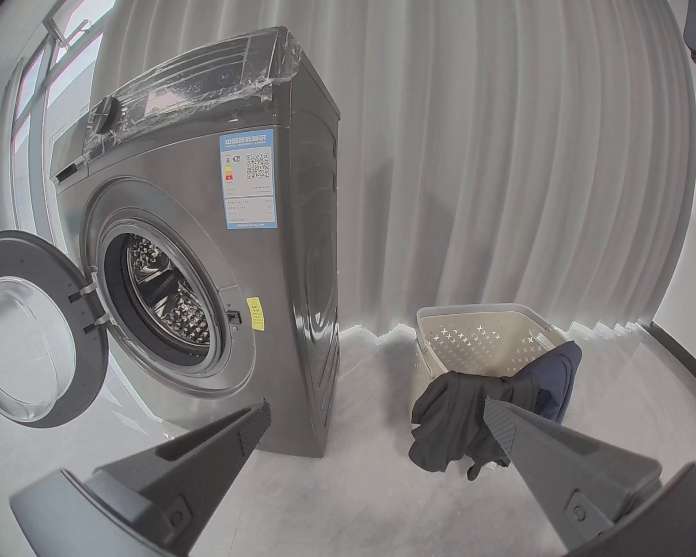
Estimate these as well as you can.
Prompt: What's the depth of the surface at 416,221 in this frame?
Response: 834 mm

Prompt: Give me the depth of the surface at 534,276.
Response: 792 mm

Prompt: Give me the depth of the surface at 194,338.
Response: 500 mm

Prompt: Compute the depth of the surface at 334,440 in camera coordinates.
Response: 568 mm

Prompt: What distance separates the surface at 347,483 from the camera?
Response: 451 mm

